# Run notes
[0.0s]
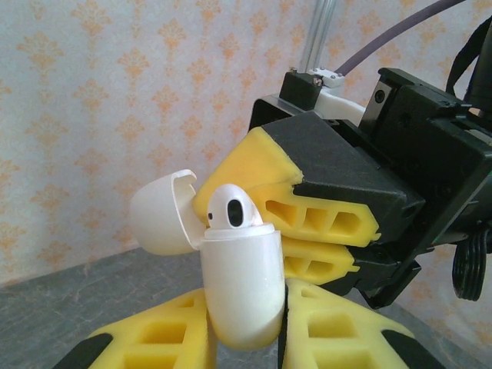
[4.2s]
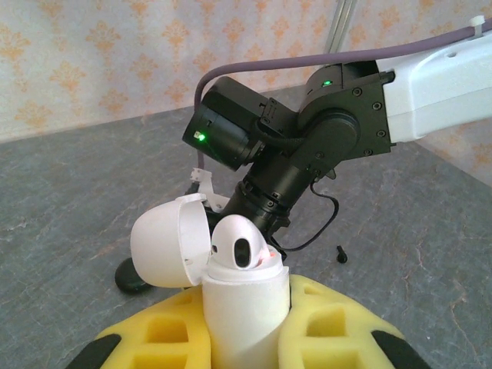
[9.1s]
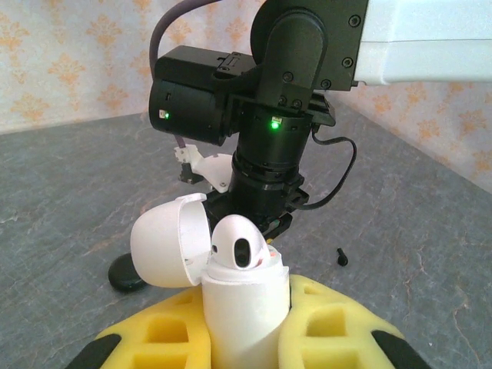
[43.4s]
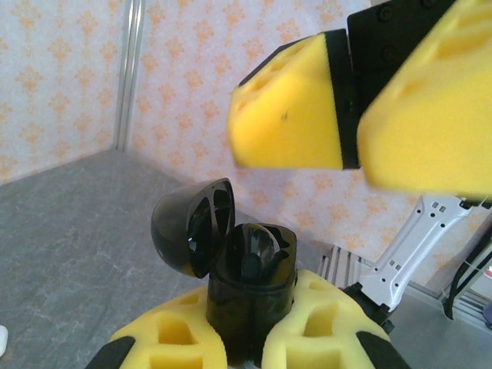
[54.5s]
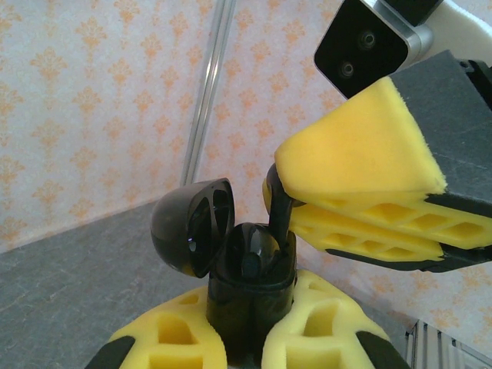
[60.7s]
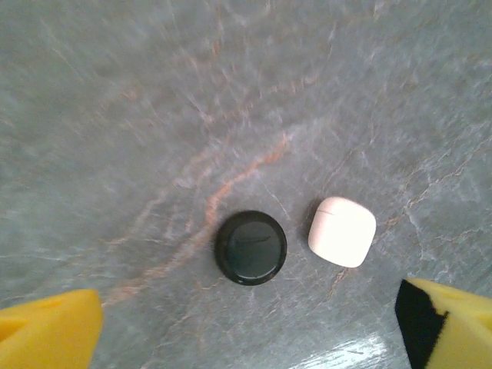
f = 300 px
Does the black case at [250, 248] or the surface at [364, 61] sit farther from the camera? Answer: surface at [364, 61]
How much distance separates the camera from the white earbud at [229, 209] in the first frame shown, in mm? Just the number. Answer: 70
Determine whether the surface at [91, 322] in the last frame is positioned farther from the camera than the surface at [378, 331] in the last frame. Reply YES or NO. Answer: NO
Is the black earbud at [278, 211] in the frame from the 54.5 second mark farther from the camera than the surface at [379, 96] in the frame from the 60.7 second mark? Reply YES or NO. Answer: NO
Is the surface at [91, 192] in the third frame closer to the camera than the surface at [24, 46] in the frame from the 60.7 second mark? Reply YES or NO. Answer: NO
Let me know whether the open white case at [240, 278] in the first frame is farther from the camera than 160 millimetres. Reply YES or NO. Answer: NO
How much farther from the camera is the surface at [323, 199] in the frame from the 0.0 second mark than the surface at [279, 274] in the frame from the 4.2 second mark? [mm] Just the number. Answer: 28
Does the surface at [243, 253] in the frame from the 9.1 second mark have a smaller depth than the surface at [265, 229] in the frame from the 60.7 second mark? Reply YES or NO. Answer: YES
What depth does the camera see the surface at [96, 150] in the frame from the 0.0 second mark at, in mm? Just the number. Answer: 567
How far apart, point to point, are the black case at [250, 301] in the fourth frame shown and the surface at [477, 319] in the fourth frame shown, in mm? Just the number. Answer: 937
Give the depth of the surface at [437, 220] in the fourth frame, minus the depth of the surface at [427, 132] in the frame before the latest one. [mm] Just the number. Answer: 338
